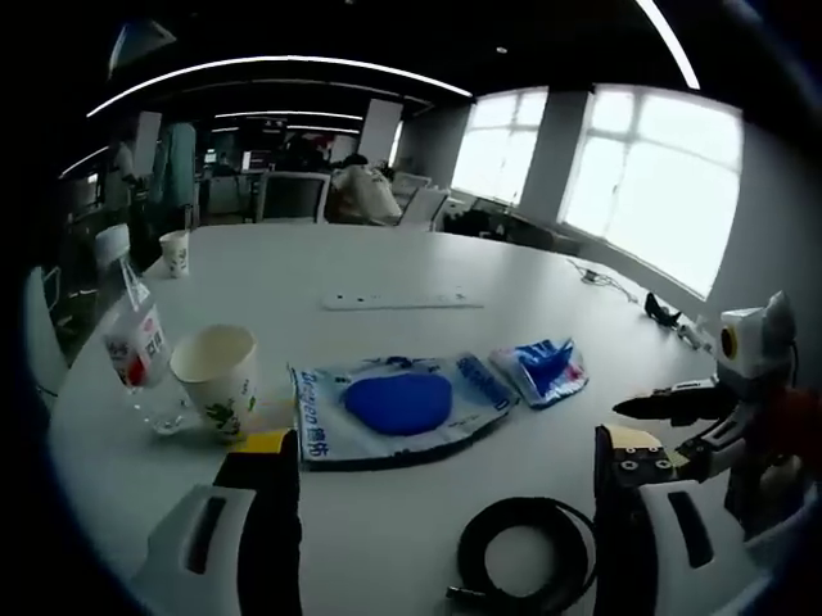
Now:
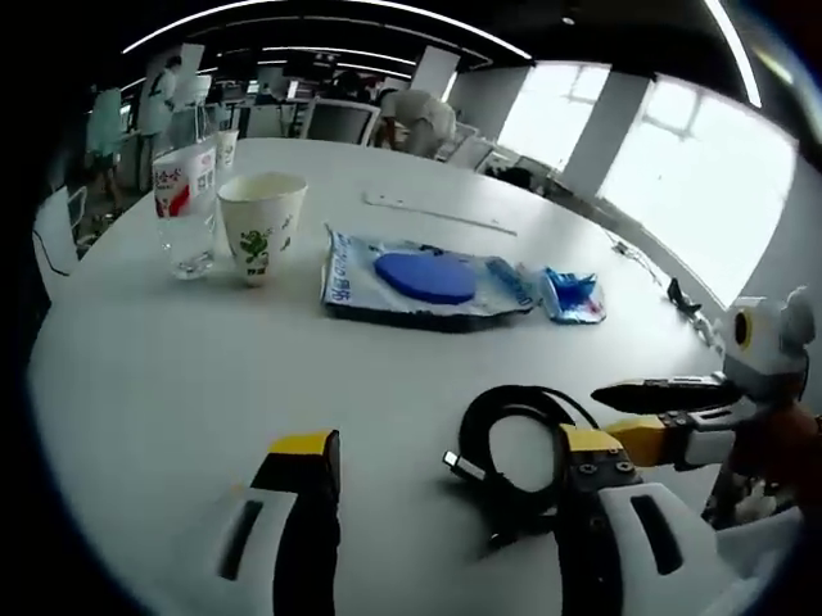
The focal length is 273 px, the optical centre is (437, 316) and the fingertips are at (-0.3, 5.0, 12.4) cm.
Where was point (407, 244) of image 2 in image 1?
[373, 363]
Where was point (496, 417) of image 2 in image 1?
[492, 536]
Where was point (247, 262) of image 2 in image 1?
[218, 427]
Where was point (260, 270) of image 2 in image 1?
[233, 431]
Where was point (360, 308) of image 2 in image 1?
[340, 461]
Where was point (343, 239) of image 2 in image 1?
[307, 377]
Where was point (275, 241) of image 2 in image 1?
[240, 407]
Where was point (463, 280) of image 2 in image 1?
[436, 397]
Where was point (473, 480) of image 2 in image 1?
[474, 599]
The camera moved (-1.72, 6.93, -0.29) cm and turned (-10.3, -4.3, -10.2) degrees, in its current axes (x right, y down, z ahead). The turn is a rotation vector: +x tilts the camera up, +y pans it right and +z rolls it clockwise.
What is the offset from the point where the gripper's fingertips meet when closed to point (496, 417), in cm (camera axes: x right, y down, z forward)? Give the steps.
In image 1: (492, 536)
Lens distortion: too large to triangulate
Depth ≈ 17.6 cm
Right of the camera ≈ 4.1 cm
Down from the camera ≈ 7.0 cm
Offset = (right, down, depth) − fingertips = (4.1, 7.0, 17.6) − (-0.3, 5.0, 12.4) = (4.4, 2.0, 5.2) cm
Would the fingertips close on that exact spot? no
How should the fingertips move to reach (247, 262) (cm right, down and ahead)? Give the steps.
In image 1: (218, 427)
Lens distortion: too large to triangulate
Depth ≈ 17.0 cm
Right of the camera ≈ -14.7 cm
Down from the camera ≈ -4.2 cm
Offset = (right, down, depth) − fingertips = (-14.7, -4.2, 17.0) − (-0.3, 5.0, 12.4) = (-14.4, -9.2, 4.6) cm
Would the fingertips close on that exact spot? no
